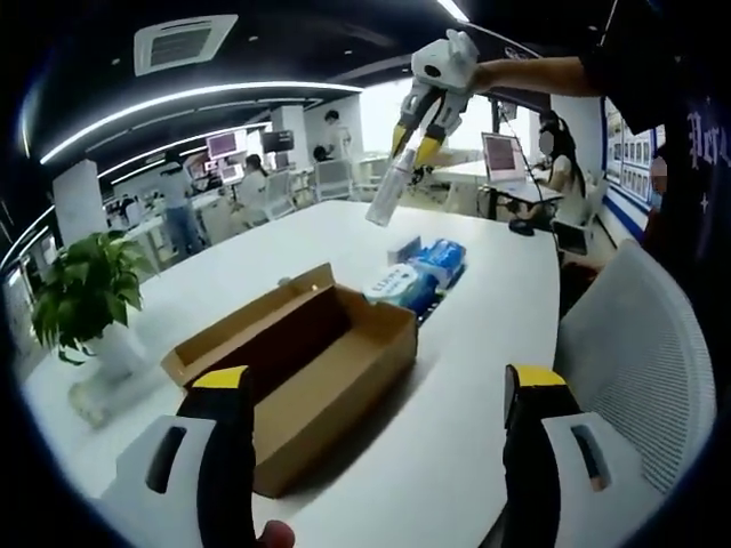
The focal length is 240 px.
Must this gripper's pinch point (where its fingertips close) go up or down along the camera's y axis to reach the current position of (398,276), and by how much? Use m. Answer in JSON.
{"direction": "up", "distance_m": 0.029}

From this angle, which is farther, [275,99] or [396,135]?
[275,99]

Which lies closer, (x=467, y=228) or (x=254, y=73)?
(x=467, y=228)

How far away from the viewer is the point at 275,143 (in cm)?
329.6

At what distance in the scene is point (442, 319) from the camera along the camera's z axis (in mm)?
421

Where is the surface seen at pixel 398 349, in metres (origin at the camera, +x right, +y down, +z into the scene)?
(0.027, 0.103, 0.280)

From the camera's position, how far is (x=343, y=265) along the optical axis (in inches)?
25.00

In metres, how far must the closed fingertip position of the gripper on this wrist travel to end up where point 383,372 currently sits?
0.158

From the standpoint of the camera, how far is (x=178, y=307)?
1.614 feet

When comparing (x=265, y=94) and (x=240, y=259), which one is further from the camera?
(x=265, y=94)

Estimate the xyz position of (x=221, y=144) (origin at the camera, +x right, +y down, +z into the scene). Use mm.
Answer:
(-2113, -1642, 2501)

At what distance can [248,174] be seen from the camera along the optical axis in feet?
7.681

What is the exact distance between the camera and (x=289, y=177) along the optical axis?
8.581 ft

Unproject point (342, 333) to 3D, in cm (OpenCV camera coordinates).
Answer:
(-5.8, 11.9, 40.4)

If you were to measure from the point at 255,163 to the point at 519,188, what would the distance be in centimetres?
258.3

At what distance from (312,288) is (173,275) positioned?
26.76 inches

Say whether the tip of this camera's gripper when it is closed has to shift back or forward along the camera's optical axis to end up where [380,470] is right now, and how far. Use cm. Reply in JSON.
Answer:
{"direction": "forward", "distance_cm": 7.2}

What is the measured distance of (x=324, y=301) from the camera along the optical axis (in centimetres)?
37.6

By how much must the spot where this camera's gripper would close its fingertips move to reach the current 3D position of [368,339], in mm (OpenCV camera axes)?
(-10, 73, 261)

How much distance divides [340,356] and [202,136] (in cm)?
684.2

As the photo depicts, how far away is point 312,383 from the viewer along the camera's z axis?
0.314 meters

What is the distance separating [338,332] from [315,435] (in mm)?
223

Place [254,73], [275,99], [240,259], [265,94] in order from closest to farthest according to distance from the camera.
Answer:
1. [240,259]
2. [254,73]
3. [265,94]
4. [275,99]

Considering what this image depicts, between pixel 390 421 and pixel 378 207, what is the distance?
0.280 meters

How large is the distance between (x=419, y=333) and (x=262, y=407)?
0.278 m

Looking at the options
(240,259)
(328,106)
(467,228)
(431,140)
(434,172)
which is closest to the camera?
(431,140)

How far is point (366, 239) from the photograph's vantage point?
2.582 ft
